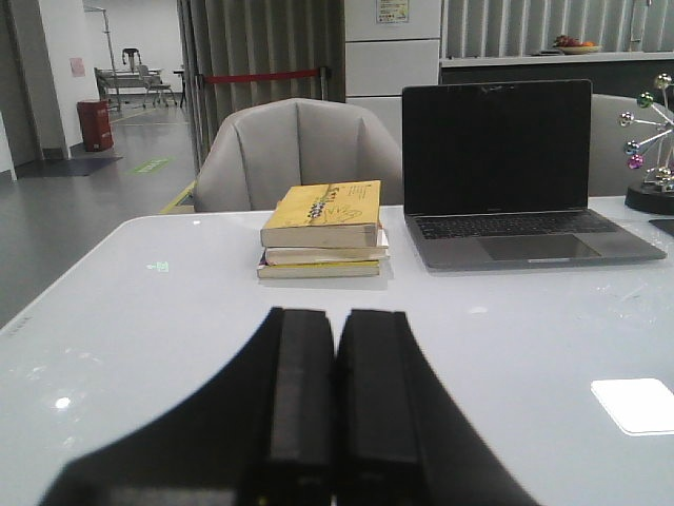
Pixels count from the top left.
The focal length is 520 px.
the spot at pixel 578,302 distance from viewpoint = 57 cm.
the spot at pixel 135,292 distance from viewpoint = 63 cm.
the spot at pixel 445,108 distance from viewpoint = 82 cm.
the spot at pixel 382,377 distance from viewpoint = 9 cm.
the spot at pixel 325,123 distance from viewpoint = 121 cm.
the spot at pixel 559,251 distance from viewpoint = 68 cm.
